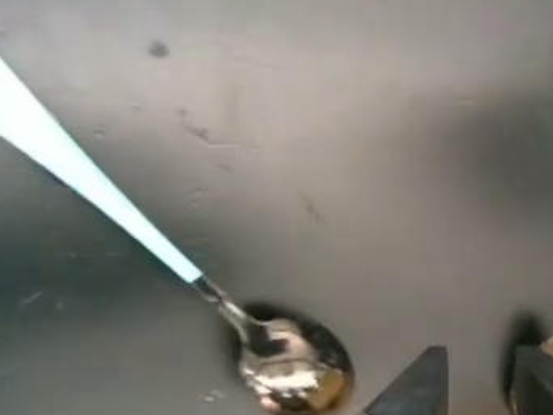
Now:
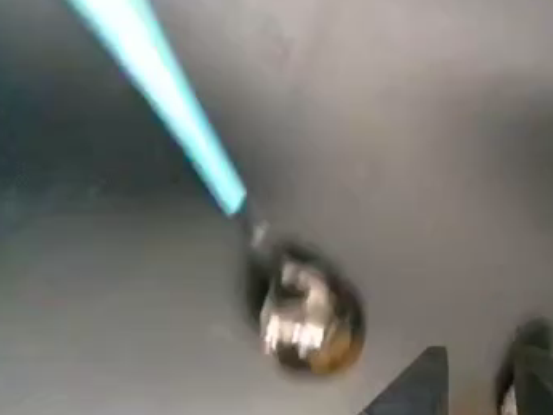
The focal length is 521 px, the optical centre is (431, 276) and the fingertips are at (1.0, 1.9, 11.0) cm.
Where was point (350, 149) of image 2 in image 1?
[289, 204]
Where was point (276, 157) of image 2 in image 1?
[222, 230]
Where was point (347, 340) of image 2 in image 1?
[339, 378]
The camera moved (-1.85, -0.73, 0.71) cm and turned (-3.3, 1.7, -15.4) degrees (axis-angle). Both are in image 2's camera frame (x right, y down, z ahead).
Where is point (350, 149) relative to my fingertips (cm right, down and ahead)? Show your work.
Match in image 1: (289, 204)
Lens distortion: small
With the camera's turn undone = (289, 204) rotated by (3.3, -1.7, 15.4) degrees = (300, 135)
Parallax in x = 300 − 350 = -50 px
Pixels from centre = 300 − 431 = -131 px
Depth = (focal length × move right − pixels from centre × move ahead) ÷ parallax = (521 × (-1.85) − (-131) × 0.71) ÷ (-50) = (-963.85 − (-93.01)) ÷ (-50) = -870.84 ÷ (-50) = 17.4 cm
Right of the camera = (x − centre x) × depth ÷ focal length = (350 − 431) × 17.4 ÷ 521 = -2.7 cm
Down from the camera = (y − centre y) × depth ÷ focal length = (149 − 276) × 17.4 ÷ 521 = -4.2 cm
From the fingertips = (right, down, depth) − fingertips = (-2.7, -4.2, 17.4) − (1.0, 1.9, 11.0) = (-3.7, -6.1, 6.4) cm
Between the fingers? no
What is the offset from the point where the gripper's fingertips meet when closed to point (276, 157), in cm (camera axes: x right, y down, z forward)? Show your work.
Match in image 1: (222, 230)
Lens distortion: small
With the camera's turn undone = (222, 230) rotated by (3.3, -1.7, 15.4) degrees = (226, 142)
Parallax in x = 226 − 276 = -50 px
Pixels from centre = 226 − 431 = -205 px
Depth = (focal length × move right − pixels from centre × move ahead) ÷ parallax = (521 × (-1.85) − (-205) × 0.71) ÷ (-50) = (-963.85 − (-145.55)) ÷ (-50) = -818.3 ÷ (-50) = 16.4 cm
Right of the camera = (x − centre x) × depth ÷ focal length = (276 − 431) × 16.4 ÷ 521 = -4.9 cm
Down from the camera = (y − centre y) × depth ÷ focal length = (157 − 276) × 16.4 ÷ 521 = -3.7 cm
From the fingertips = (right, down, depth) − fingertips = (-4.9, -3.7, 16.4) − (1.0, 1.9, 11.0) = (-5.9, -5.6, 5.4) cm
Between the fingers? no
